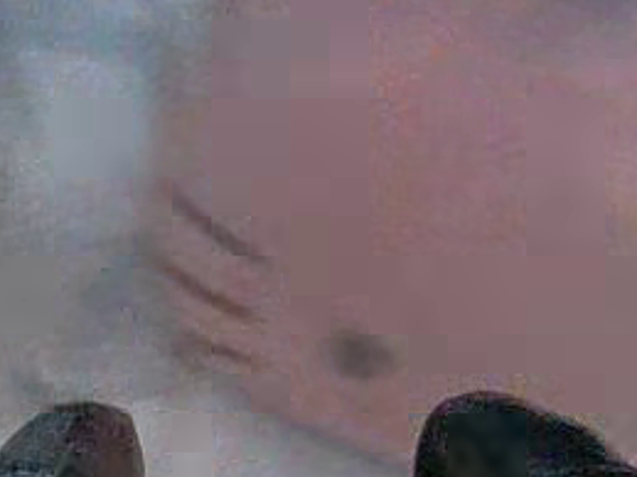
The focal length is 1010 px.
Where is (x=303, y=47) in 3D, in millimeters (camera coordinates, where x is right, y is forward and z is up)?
(-8, 461, 84)

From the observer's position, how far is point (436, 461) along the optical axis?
0.323ft

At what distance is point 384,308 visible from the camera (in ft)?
1.718

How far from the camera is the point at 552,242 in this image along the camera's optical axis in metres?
0.473

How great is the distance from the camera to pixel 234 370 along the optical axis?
0.620 meters

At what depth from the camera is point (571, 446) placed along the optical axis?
8.1cm

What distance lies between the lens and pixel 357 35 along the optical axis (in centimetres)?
45.3

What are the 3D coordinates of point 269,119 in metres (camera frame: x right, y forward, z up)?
(-0.024, 0.484, 0.055)

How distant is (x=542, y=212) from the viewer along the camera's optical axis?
466mm

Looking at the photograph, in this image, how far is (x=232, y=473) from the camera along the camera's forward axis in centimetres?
65.1

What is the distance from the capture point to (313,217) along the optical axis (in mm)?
502

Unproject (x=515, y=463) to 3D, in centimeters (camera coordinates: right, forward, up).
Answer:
(1.6, 7.9, -1.8)

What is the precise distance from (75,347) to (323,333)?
0.202 meters
